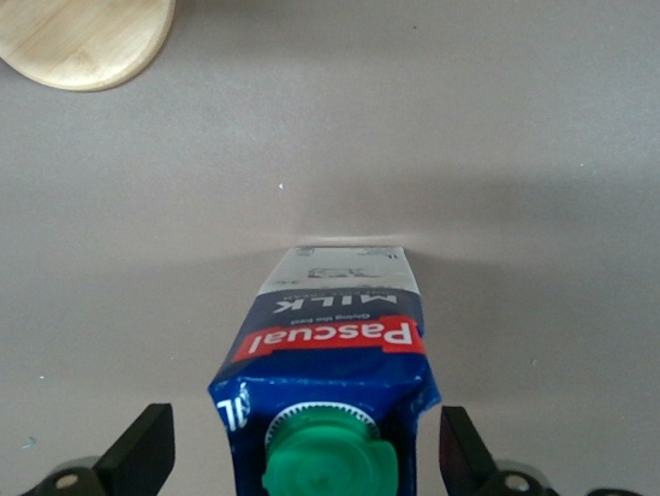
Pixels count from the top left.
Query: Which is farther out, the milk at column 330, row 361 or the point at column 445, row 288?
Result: point at column 445, row 288
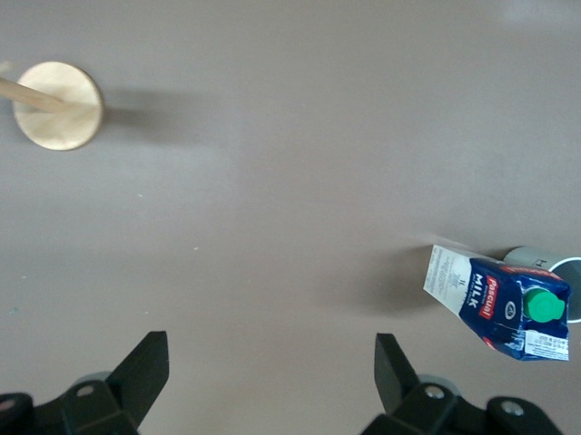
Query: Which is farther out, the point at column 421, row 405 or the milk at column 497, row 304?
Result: milk at column 497, row 304
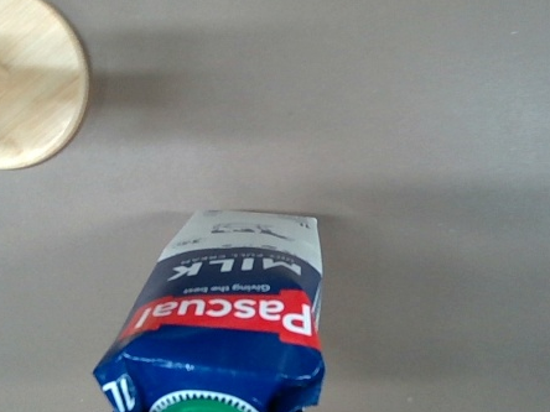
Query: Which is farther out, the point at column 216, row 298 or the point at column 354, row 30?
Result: point at column 354, row 30
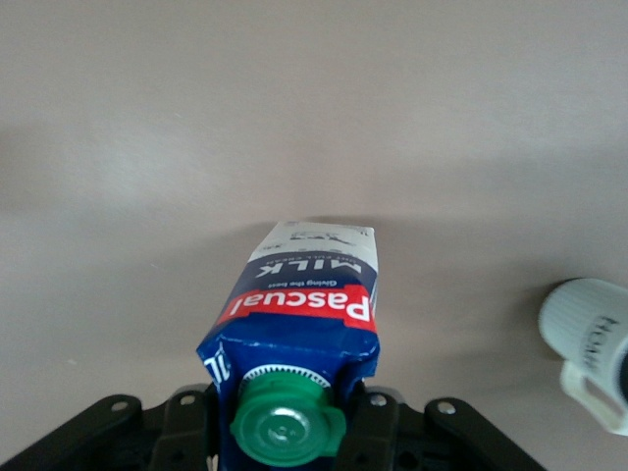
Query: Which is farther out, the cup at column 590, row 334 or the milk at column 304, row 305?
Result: cup
